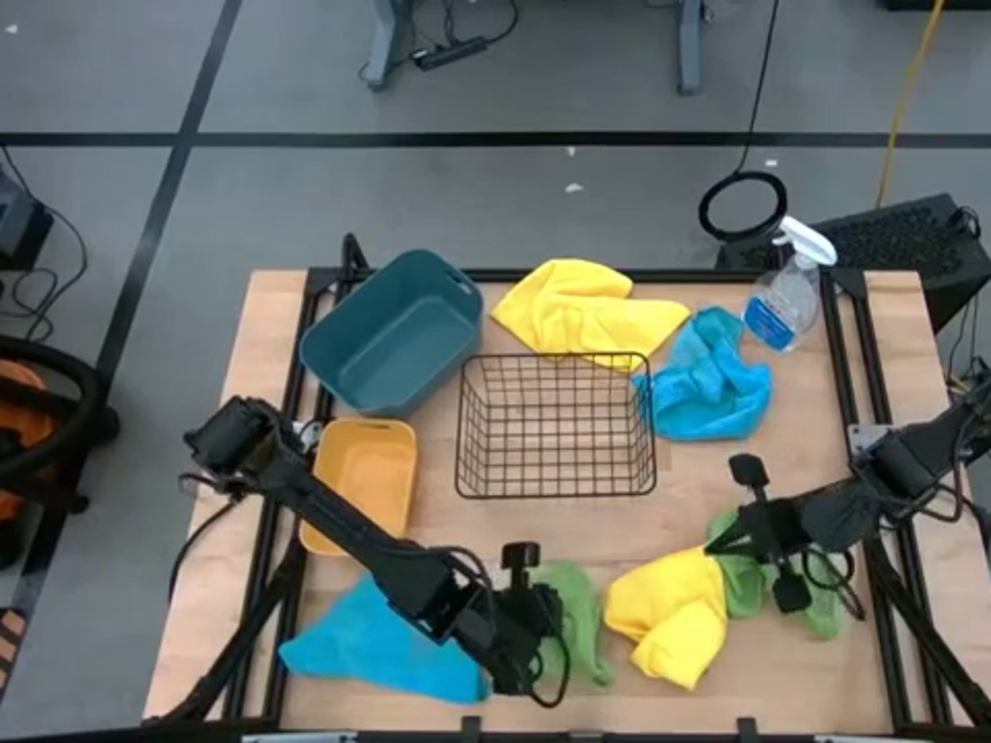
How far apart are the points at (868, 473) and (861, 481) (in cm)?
1.1
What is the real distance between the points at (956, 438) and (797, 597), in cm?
23.8
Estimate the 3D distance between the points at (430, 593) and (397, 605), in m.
0.035
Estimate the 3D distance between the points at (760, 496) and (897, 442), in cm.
16.5
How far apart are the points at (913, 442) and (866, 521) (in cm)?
11.7
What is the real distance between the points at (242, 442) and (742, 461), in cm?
54.8
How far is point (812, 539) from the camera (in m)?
0.734
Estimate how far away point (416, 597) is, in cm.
67.6
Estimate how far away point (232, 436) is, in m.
0.661
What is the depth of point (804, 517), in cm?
73.0
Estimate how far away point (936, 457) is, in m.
0.684
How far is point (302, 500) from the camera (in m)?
0.642
